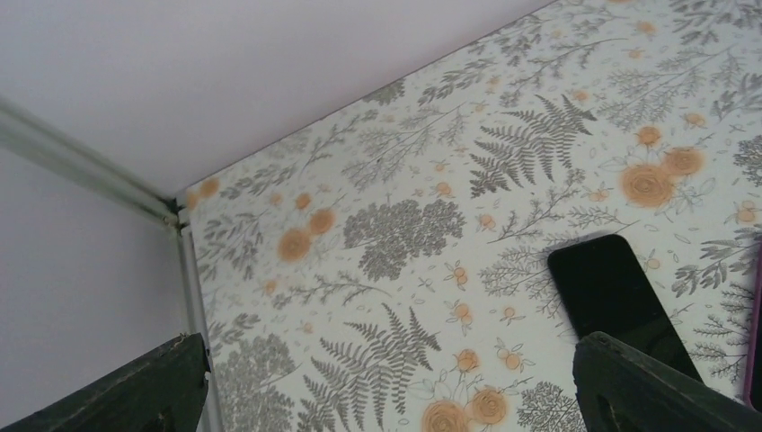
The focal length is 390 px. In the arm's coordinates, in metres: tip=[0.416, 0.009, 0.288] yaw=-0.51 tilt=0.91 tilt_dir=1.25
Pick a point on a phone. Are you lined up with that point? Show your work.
Phone: at (609, 301)
Spot straight below the gripper: (468, 391)
Error right in the picture ≈ 0.126 m
Error up in the picture ≈ 0.068 m
Picture right, in the arm's axes = (cos(yaw), sin(yaw)) = (cos(-0.51), sin(-0.51)) = (0.873, -0.488)
Picture up, in the arm's axes = (-sin(yaw), cos(yaw)) = (0.488, 0.873)
Move = error right · picture right + error up · picture up = 0.126 · (0.873, -0.488) + 0.068 · (0.488, 0.873) = (0.143, -0.002) m
Goal = tip + move = (0.416, 0.009) + (0.143, -0.002) = (0.559, 0.007) m
Length of the move = √(0.143² + (-0.002)²) = 0.143 m
Lined up (within 0.02 m)? 0.143 ≥ 0.02, so no
